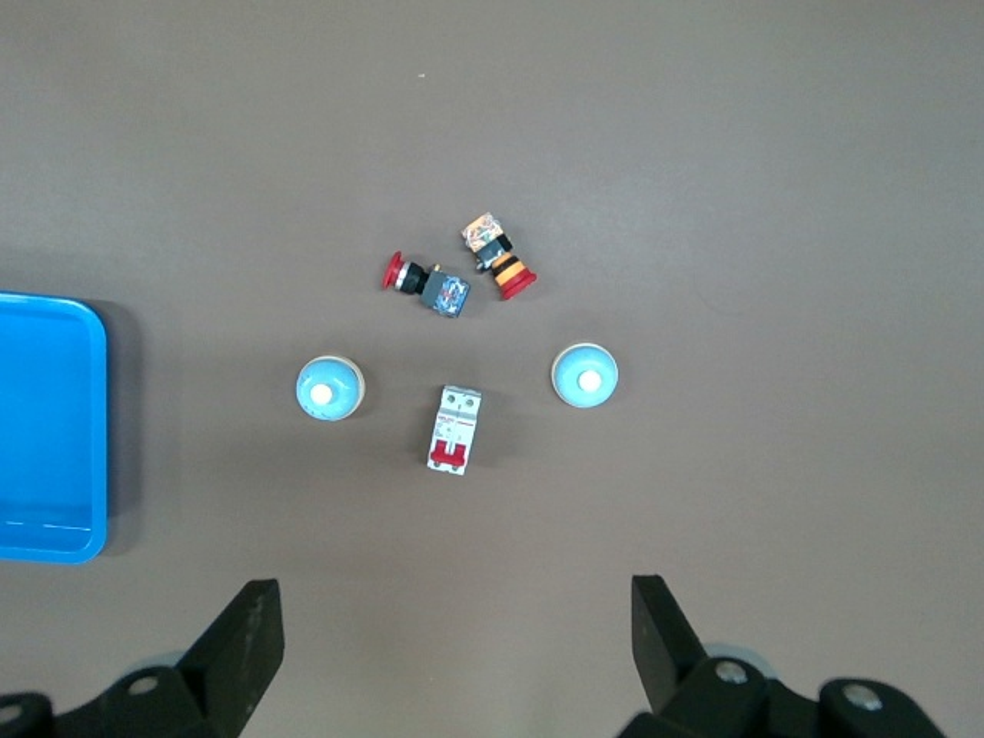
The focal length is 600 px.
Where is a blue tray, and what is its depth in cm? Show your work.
Pixel: (46, 432)
Opposite edges: (54, 299), (54, 561)
Size in the image = 561 − 299 = 262 px
Real size ≈ 26.0 cm
Depth = focal length × real size ÷ size in the image = 600 × 26.0 ÷ 262 = 59.5 cm
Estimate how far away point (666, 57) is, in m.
0.55
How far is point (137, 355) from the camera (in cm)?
58.6
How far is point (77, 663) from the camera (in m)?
0.64
